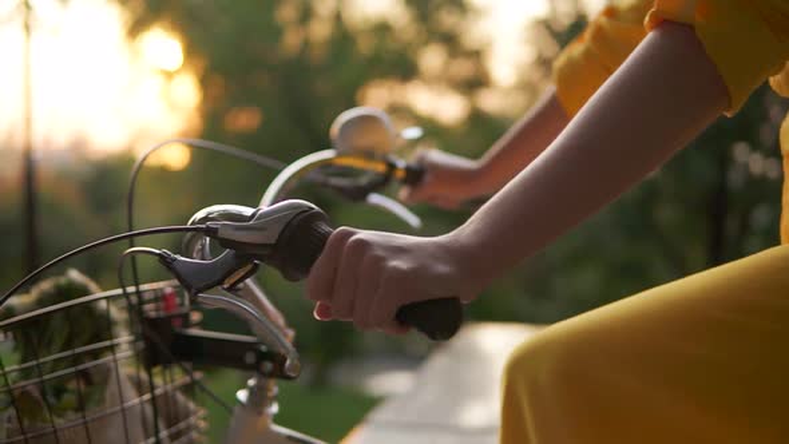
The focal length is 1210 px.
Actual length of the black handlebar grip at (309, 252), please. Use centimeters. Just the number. 10.9
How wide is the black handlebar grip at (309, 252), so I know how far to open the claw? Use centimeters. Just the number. 3.1
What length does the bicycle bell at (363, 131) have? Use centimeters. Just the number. 6.6
